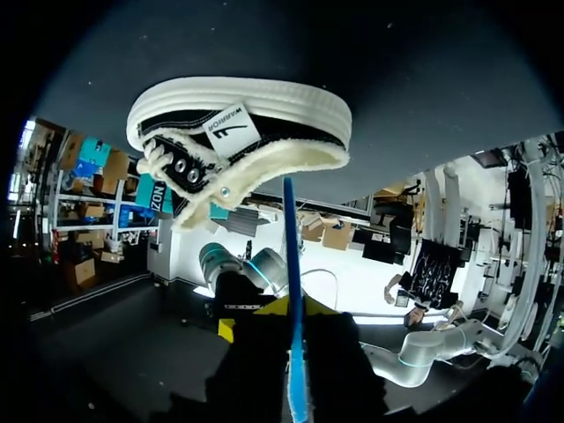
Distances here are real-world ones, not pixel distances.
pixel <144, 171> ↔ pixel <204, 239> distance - 363 centimetres
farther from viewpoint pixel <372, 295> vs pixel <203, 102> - pixel <372, 295>
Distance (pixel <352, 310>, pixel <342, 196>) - 342 centimetres
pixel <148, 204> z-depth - 42 centimetres
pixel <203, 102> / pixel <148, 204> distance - 48 centimetres
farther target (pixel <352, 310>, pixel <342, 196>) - pixel <352, 310>
